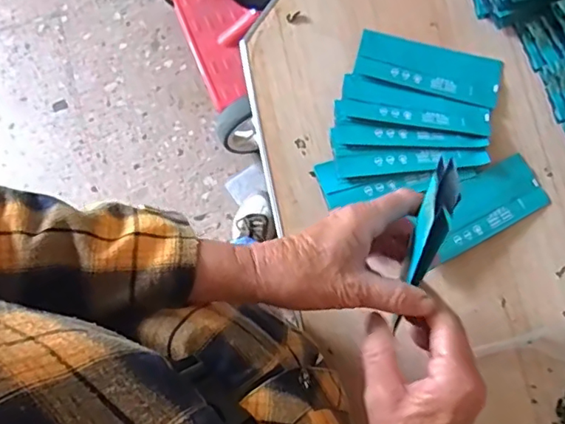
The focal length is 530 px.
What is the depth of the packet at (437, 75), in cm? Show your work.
Opposite edges: (358, 50), (500, 87)
True span ≈ 13.7 cm
Apparent span = √((500 - 358)² + (87 - 50)²) = 147 px
Distance = focal length × true span / apparent span = 530 × 13.7 / 147 = 49.4 cm
